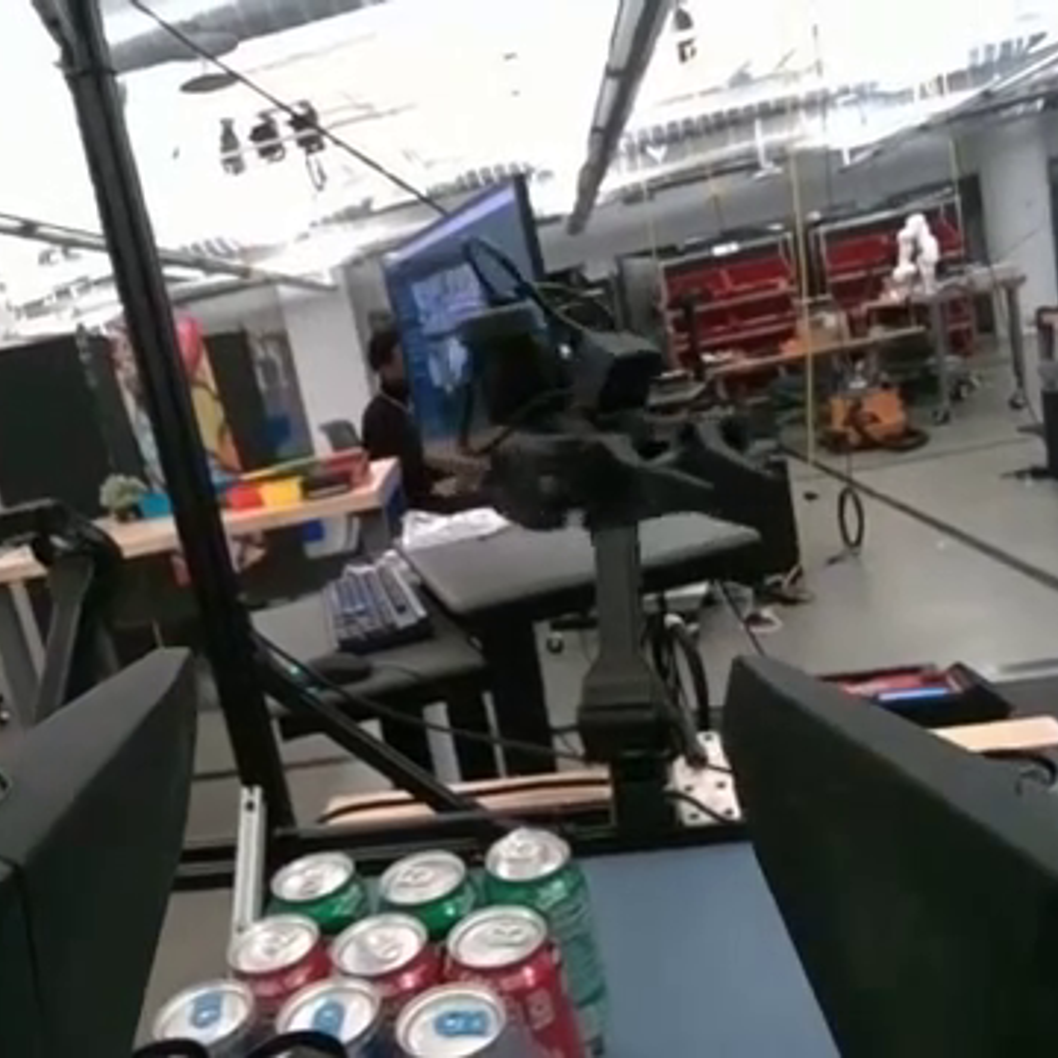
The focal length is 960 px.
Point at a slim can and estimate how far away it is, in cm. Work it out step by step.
Position in the image: (315, 886)
Edge pixels: (271, 893), (365, 893)
Span in pixels = 365 - 271 = 94 px
Real span ≈ 6.1 cm
Depth = focal length * real span / span in pixels = 960 * 6.1 / 94 = 62.3 cm
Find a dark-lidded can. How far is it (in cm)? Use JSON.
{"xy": [427, 891], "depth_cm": 57.9}
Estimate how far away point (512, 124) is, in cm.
479.3
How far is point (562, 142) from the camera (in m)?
4.83
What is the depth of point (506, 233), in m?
1.29
